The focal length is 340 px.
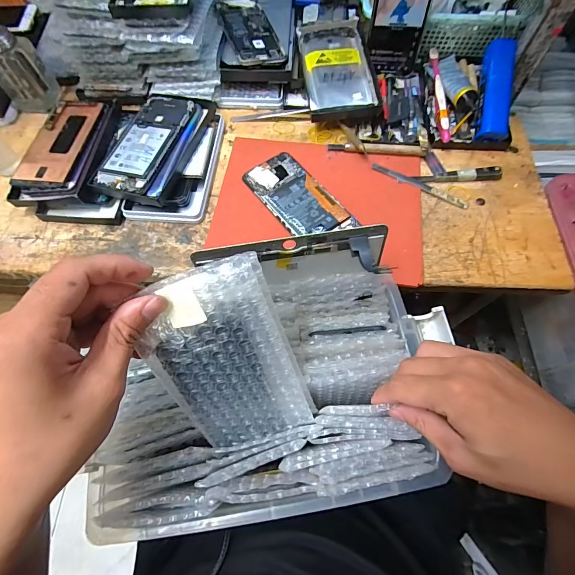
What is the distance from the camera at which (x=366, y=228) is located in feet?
0.912

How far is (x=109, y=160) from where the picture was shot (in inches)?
16.21

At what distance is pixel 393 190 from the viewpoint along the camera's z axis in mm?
424

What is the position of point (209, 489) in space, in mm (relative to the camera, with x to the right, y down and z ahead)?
(-62, 160, 267)

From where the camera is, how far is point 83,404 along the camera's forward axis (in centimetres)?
17.7

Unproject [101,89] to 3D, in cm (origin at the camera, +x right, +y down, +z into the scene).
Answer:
(-26.5, -28.2, 48.0)

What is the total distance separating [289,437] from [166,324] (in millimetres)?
141

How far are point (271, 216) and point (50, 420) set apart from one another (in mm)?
304

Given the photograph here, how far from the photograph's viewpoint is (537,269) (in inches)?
15.00

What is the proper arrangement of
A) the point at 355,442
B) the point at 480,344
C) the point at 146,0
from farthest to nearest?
the point at 480,344, the point at 146,0, the point at 355,442

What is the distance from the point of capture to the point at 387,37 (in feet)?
2.415

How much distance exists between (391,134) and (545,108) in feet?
1.166

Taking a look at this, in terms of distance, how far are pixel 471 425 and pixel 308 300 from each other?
0.164 m

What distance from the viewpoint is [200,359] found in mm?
240

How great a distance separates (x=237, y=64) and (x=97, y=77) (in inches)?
7.70

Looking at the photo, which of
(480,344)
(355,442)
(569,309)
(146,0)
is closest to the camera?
(355,442)

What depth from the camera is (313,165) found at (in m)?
0.444

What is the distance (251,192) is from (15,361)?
0.320m

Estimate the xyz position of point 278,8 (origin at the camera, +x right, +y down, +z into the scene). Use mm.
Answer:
(-14, -407, 492)

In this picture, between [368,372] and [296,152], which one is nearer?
[368,372]

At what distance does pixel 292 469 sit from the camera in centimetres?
26.7

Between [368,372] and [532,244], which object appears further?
[532,244]
